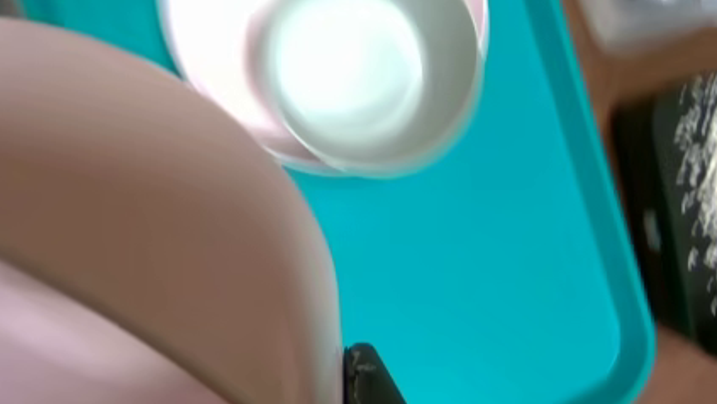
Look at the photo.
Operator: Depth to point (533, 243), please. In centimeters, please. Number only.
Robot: 37.2
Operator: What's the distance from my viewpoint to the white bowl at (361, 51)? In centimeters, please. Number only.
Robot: 32.4
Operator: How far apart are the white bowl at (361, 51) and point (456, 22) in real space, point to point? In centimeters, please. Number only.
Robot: 5.7
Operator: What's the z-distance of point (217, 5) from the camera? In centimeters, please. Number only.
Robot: 29.7
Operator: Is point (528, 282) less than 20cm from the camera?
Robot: no
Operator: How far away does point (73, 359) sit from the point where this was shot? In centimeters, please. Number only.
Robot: 12.3
